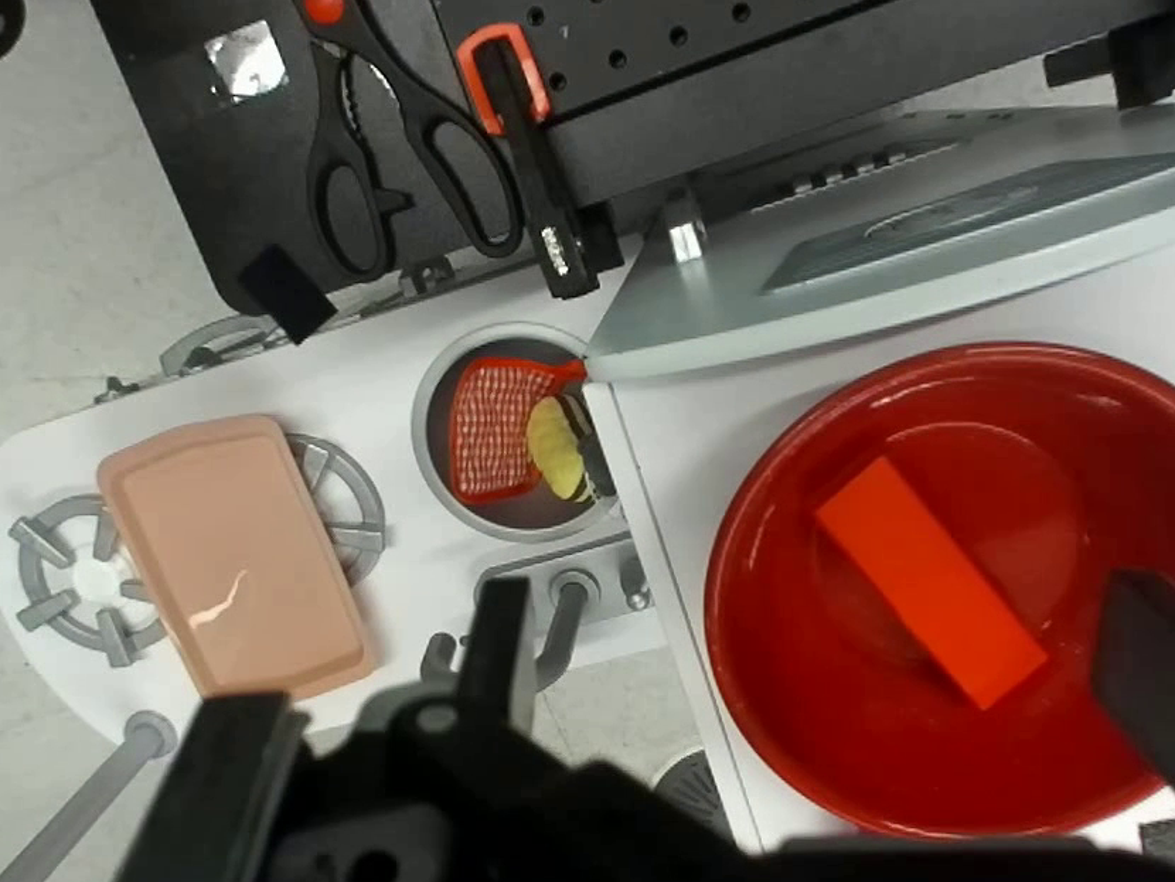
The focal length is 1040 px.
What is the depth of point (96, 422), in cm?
77.5
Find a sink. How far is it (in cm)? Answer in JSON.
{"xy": [432, 419], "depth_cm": 74.5}
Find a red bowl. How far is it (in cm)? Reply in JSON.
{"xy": [1087, 759], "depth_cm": 32.7}
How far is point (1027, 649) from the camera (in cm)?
33.6
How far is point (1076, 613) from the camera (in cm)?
34.5
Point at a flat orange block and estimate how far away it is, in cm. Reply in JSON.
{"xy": [932, 582], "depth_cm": 32.9}
